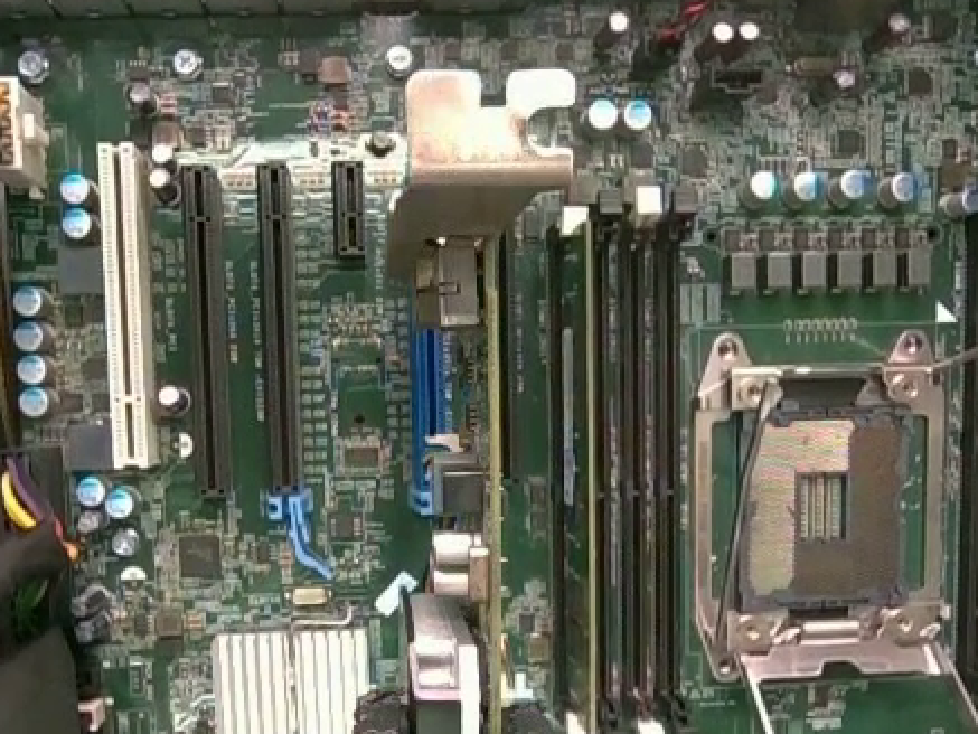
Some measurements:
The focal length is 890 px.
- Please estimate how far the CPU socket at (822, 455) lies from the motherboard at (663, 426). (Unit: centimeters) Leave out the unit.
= 4.9
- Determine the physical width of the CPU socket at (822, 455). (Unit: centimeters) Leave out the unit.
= 7.7
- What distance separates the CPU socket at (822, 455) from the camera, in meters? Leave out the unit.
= 0.258
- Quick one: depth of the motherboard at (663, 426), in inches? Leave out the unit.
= 10.0
